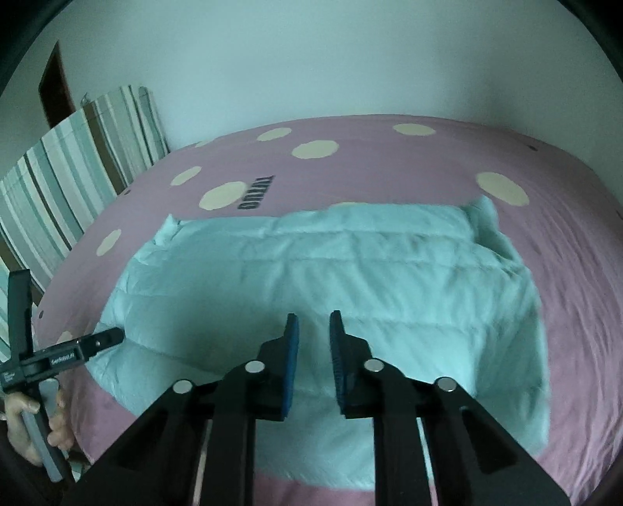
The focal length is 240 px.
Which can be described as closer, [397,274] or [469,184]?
[397,274]

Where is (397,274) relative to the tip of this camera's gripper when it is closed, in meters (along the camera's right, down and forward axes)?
(0.063, -0.027, 0.043)

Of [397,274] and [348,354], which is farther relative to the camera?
[397,274]

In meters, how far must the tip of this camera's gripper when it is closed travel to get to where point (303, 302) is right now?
0.04

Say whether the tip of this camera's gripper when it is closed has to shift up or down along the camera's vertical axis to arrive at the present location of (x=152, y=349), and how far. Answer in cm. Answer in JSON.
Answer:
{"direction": "down", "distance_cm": 3.7}

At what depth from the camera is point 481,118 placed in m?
0.47

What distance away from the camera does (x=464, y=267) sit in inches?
6.46

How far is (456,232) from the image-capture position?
19.5 centimetres

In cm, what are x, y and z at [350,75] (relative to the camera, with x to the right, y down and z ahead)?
(11.0, -53.6, 52.7)

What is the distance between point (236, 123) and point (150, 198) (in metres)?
0.44

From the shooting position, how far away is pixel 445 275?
16.3 centimetres

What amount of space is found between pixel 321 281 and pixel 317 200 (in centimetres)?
18.1

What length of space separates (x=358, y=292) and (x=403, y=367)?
0.06m

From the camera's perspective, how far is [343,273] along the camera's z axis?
18.1cm

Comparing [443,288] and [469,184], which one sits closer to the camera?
[443,288]

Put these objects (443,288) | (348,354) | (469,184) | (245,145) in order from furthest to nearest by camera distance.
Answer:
(245,145), (469,184), (443,288), (348,354)

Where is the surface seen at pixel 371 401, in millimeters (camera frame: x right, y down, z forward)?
(18, 43, 63)

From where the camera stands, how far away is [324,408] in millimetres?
122

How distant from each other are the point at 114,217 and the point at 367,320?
0.75 m

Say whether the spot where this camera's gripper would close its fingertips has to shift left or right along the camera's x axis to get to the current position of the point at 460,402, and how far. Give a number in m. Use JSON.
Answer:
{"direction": "right", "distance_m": 0.044}

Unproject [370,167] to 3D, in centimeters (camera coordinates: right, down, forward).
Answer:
(9.9, -15.9, 37.1)

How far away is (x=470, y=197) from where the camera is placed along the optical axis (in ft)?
0.92

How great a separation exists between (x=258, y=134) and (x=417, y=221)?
0.63 meters

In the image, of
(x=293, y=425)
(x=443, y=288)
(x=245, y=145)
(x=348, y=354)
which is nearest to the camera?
(x=348, y=354)

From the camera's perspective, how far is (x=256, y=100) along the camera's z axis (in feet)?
2.17

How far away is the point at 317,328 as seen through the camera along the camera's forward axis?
0.15m

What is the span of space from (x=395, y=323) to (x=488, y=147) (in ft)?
1.68
